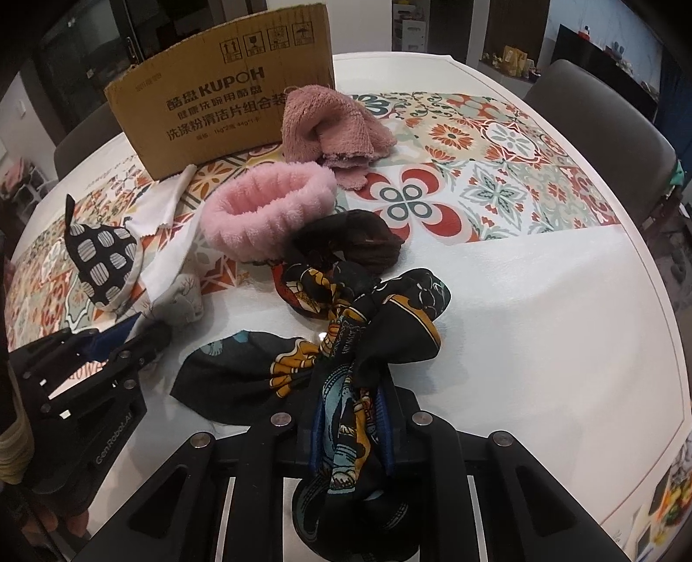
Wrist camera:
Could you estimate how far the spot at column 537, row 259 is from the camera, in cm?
17.7
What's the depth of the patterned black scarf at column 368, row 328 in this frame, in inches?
4.5
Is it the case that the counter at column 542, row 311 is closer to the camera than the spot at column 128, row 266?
yes
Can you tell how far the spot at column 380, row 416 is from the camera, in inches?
3.2
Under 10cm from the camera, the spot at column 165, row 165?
no
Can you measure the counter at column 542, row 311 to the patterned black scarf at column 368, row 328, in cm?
13.9
